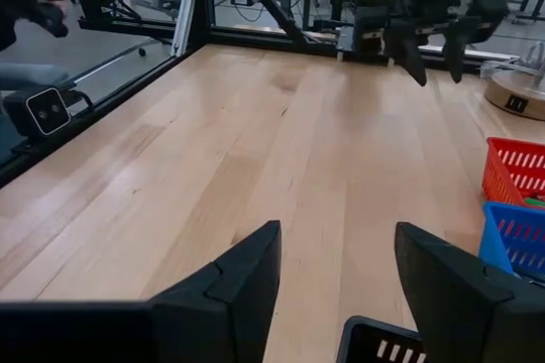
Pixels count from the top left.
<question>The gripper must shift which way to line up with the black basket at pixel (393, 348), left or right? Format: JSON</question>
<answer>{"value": "right"}</answer>
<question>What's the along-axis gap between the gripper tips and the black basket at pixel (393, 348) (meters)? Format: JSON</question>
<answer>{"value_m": 0.033}</answer>
